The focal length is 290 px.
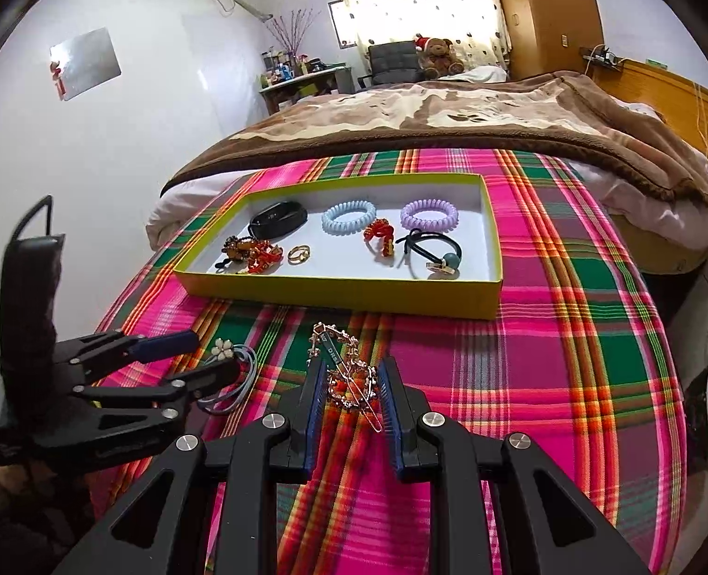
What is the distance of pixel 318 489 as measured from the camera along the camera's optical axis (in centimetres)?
11.7

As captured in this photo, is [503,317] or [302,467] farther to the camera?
[503,317]

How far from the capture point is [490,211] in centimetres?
19.8

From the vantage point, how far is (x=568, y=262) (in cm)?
18.2

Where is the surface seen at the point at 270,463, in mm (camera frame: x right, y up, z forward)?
(-22, -46, 62)

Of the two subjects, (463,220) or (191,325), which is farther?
(463,220)

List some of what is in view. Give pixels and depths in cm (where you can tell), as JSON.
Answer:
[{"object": "blue hair tie", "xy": [239, 378]}, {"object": "yellow-rimmed tray", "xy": [337, 293], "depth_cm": 18.7}, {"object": "gold rhinestone hair clip", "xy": [347, 378]}]

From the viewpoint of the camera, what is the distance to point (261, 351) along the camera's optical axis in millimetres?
191

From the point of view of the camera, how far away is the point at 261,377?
175 mm

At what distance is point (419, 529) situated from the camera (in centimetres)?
9.3

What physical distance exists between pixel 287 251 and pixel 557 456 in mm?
265

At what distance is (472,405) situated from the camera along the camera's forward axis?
13.3cm

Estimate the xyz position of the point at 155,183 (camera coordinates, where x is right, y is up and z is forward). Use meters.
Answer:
(-1.116, 0.599, 1.255)

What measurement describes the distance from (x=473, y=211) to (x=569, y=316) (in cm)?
14.0

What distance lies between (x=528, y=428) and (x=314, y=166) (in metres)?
0.44

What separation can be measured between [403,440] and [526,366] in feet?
0.37

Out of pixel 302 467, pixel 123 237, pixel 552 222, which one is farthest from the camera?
pixel 123 237

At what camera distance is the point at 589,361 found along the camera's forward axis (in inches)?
4.99
